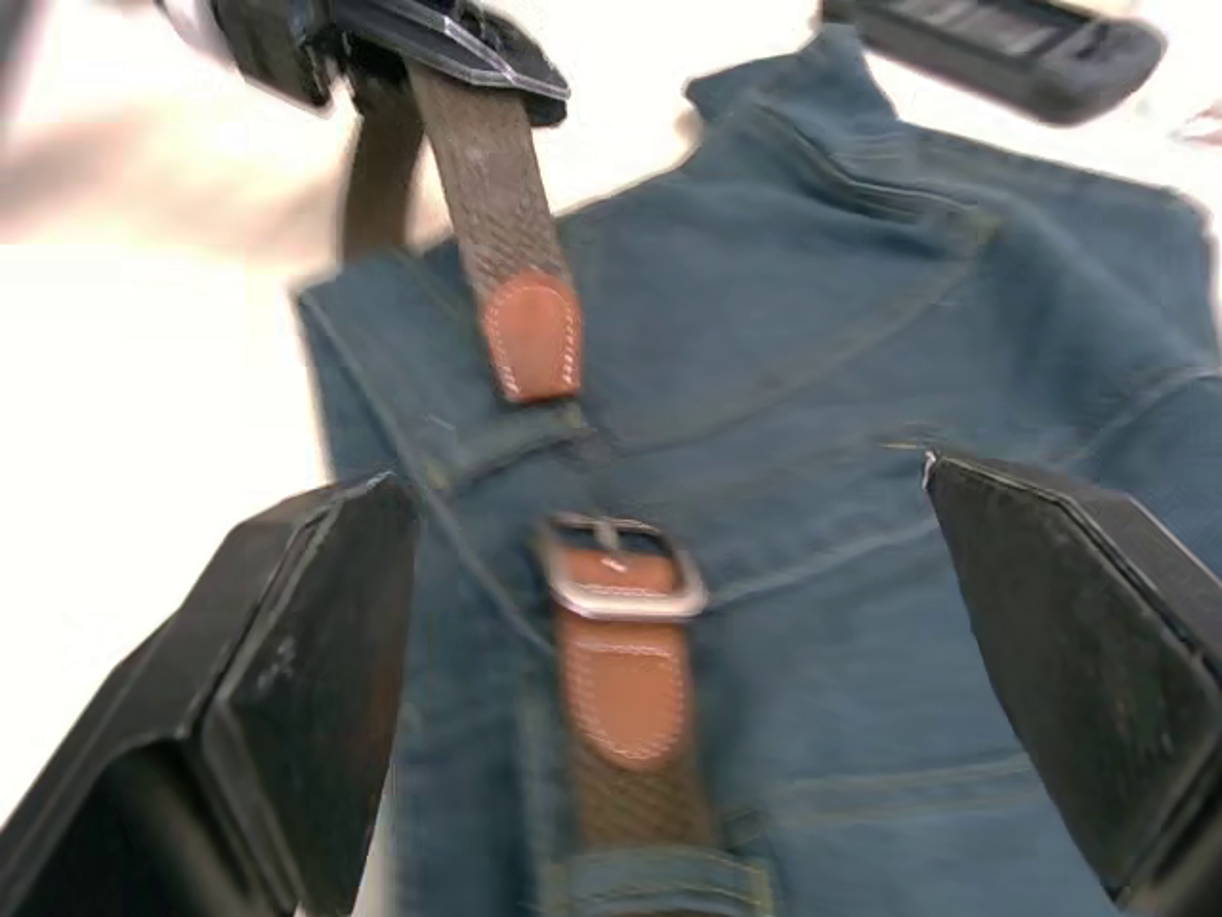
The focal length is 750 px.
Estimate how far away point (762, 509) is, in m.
0.233
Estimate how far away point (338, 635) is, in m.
0.070
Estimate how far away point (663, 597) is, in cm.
18.3
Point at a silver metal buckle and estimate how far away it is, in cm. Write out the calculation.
Position in the image: (596, 602)
Edges: (543, 565), (698, 572)
Apparent span = sqrt((698 - 543)^2 + (572 - 565)^2) = 155 px
Actual span ≈ 4.0 cm
Distance = focal length * actual span / apparent span = 750 * 4.0 / 155 = 19.4 cm
